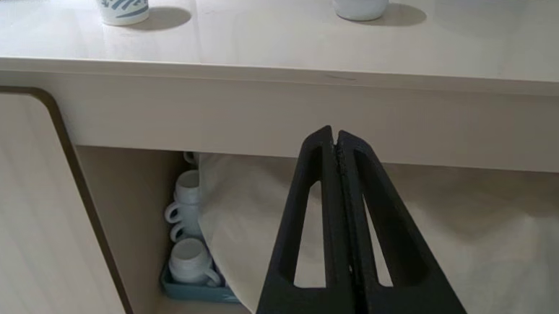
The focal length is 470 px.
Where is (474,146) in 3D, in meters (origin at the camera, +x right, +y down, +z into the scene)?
(0.194, -0.011, 0.461)

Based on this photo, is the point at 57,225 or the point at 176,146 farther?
the point at 57,225

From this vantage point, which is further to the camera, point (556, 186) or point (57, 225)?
point (556, 186)

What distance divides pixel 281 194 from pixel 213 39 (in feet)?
1.07

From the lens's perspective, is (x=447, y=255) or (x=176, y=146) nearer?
(x=176, y=146)

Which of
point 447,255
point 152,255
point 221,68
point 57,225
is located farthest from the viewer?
point 152,255

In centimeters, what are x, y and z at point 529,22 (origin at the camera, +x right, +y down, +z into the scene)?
(28.0, -15.1, 51.7)

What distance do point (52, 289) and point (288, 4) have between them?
515mm

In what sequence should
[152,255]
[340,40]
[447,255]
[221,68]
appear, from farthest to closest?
1. [152,255]
2. [447,255]
3. [340,40]
4. [221,68]

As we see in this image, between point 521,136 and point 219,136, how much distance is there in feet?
0.98

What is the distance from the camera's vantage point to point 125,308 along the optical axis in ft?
2.27

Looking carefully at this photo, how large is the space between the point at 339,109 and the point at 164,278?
1.695 ft

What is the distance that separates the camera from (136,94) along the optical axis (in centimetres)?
47.3

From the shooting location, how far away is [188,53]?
0.46 m

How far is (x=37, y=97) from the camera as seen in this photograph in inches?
18.88

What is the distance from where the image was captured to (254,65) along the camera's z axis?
0.44m

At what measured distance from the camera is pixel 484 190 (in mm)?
721

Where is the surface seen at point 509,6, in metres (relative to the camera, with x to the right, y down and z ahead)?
(0.277, -0.181, 0.557)

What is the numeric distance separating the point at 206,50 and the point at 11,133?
23.4 centimetres

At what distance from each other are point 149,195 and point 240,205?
0.14 metres

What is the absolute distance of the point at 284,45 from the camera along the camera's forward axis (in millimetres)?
474

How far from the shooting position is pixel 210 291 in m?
0.81

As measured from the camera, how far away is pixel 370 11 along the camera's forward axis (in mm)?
517
